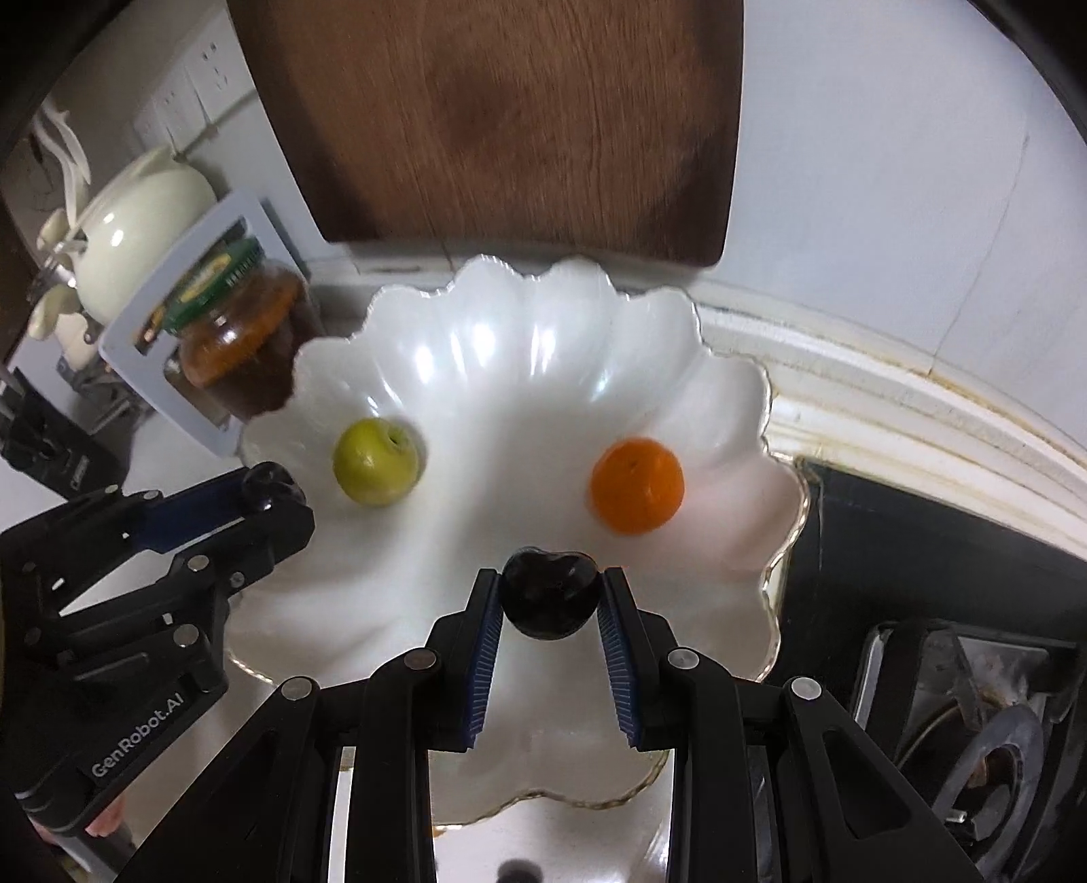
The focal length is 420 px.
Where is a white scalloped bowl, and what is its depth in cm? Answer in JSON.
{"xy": [515, 378], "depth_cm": 25.9}
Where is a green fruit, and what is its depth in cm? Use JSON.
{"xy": [375, 461], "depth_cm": 20.4}
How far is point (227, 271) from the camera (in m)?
0.17
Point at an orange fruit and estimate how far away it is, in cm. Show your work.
Location: (636, 485)
Edge pixels: (602, 521), (671, 451)
Apparent size = √((671 - 602)² + (521 - 451)²) = 98 px
Real size ≈ 4.6 cm
Depth = focal length · real size / apparent size = 420 · 4.6 / 98 = 19.7 cm
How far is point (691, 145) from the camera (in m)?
0.12
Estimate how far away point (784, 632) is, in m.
0.17
